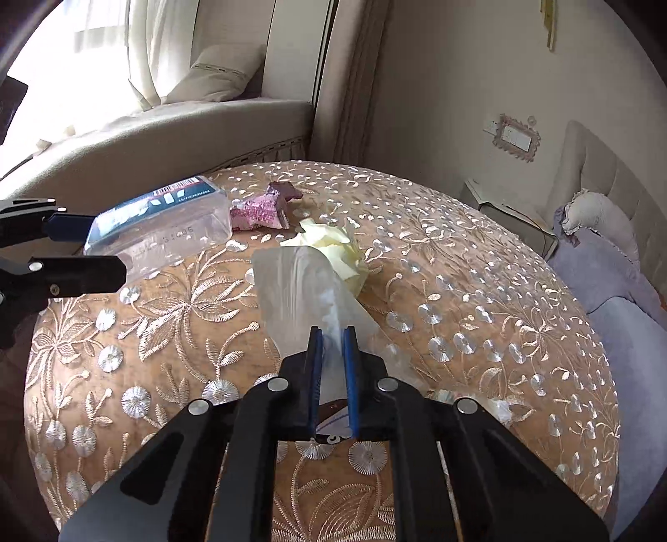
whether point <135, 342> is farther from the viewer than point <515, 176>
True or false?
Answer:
false
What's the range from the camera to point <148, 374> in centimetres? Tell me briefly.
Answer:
Its depth is about 13.8 centimeters.
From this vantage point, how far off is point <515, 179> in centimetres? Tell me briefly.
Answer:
I'd estimate 108.6 centimeters.
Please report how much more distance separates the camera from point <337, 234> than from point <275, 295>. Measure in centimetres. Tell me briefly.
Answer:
The gap is 7.2 centimeters.
